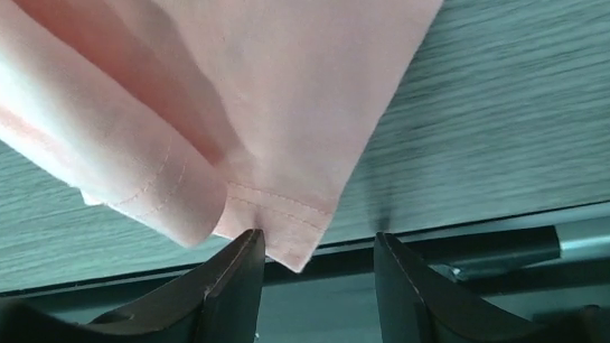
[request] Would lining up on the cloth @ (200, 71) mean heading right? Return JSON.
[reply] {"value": false}
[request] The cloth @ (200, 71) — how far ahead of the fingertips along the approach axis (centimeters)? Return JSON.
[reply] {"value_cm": 1.7}
